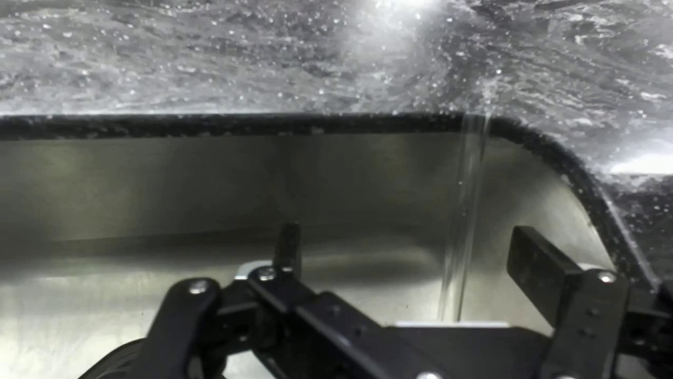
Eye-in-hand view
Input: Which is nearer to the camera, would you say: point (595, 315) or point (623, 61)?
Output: point (595, 315)
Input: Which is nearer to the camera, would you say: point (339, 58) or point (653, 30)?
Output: point (339, 58)
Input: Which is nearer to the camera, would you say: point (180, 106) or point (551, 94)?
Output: point (180, 106)
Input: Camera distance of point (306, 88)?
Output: 14.5 cm
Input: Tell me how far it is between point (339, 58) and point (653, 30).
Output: 16.9 cm
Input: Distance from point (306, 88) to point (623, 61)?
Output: 15.1 cm
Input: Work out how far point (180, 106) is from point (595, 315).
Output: 13.6 cm
